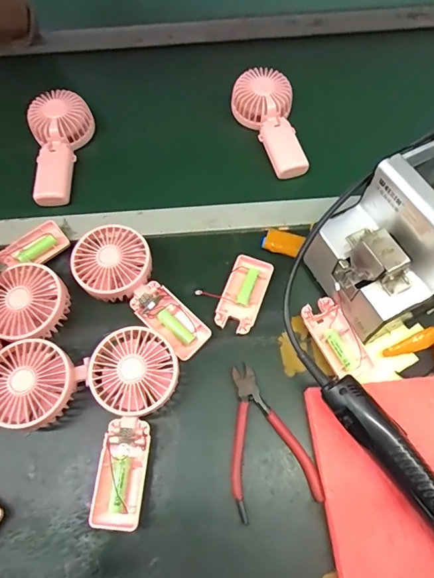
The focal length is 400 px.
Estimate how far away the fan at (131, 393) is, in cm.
40.5
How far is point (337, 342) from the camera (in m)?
0.438
